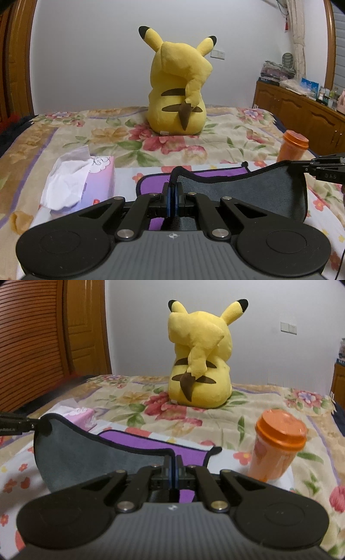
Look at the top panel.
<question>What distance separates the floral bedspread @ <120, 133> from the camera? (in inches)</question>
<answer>about 23.0 in</answer>
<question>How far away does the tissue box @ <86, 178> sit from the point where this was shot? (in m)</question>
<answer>about 0.232 m</answer>
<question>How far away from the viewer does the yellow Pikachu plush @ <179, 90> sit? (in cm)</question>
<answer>about 54.3 cm</answer>
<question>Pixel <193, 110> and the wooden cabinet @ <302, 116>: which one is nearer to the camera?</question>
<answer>pixel <193, 110></answer>
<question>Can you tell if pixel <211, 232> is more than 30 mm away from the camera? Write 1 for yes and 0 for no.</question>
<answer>1</answer>
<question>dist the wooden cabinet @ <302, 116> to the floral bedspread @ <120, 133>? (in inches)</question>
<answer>about 58.7 in</answer>
